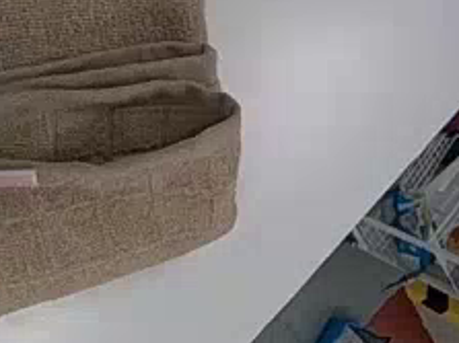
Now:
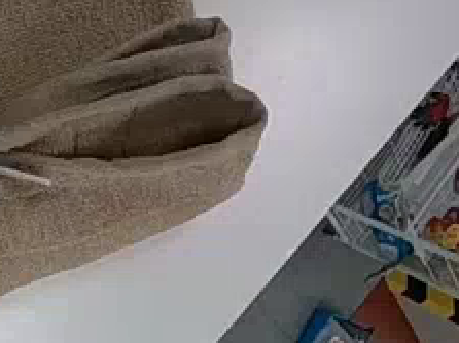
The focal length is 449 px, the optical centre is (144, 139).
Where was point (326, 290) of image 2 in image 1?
[342, 297]
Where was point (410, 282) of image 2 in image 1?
[431, 292]
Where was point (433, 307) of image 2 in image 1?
[454, 318]
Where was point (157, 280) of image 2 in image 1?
[174, 300]
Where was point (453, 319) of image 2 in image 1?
out of view
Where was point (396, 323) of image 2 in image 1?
[414, 333]
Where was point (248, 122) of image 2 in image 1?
moved
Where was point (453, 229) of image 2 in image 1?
out of view
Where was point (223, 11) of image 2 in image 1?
[248, 27]
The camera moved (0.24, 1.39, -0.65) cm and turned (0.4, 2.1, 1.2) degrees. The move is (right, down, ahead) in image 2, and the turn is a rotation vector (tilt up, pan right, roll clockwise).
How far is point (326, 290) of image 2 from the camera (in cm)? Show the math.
Match in image 1: (342, 297)
Lens distortion: small
With the camera's turn undone = (342, 297) rotated by (-0.4, -2.1, -1.2) degrees = (326, 294)
Parallax in y = 294 - 290 = 4 px, too small to triangulate
Depth ≈ 177.5 cm
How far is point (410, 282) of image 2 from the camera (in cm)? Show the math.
Match in image 1: (431, 292)
Lens distortion: small
With the camera's turn undone = (431, 292) rotated by (-0.4, -2.1, -1.2) degrees = (412, 286)
Parallax in y = 286 - 282 = 4 px, too small to triangulate
Depth ≈ 183.5 cm
